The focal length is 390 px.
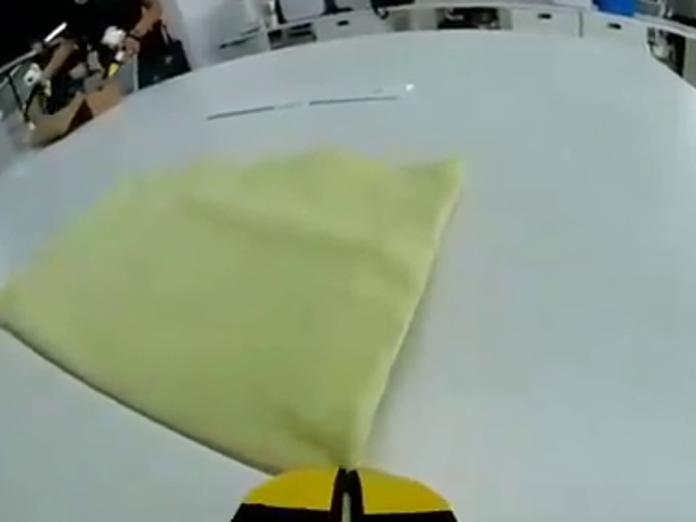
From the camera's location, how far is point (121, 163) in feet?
1.506

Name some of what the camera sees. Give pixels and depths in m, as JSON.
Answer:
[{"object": "garment", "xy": [250, 295], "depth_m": 0.186}]

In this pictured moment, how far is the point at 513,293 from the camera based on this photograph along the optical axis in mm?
163

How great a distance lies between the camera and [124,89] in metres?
1.269

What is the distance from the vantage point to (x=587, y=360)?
0.128 metres

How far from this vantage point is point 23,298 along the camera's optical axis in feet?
0.798

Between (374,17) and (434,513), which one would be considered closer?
(434,513)

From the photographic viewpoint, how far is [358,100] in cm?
42.5

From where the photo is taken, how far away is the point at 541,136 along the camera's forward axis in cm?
28.2

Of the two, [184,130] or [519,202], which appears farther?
[184,130]

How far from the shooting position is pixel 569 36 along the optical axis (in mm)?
660

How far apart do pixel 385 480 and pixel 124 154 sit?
57.1 cm

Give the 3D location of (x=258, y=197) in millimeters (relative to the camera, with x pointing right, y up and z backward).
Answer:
(-62, 45, -264)

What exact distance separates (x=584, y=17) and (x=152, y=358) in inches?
91.48

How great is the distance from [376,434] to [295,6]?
248.0cm

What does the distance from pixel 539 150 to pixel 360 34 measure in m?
2.113

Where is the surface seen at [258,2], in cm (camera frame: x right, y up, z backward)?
(-56.0, 167.3, -207.2)

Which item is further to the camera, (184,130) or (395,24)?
(395,24)
